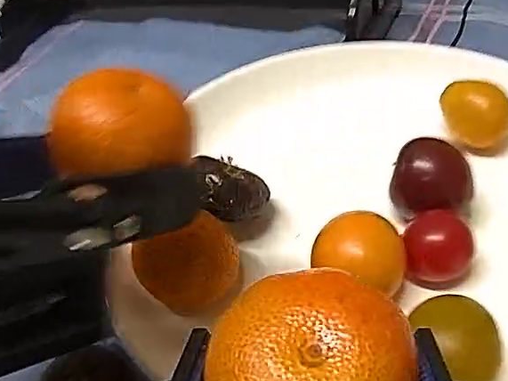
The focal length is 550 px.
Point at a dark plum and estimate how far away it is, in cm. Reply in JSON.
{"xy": [431, 175], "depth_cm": 23.0}
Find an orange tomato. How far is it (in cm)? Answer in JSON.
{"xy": [360, 254], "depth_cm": 20.1}
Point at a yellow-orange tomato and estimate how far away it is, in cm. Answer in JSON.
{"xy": [476, 116], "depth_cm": 27.3}
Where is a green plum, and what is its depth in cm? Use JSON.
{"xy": [455, 338], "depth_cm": 16.7}
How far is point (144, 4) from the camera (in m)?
0.442
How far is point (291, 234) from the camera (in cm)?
25.6
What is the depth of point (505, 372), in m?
0.192
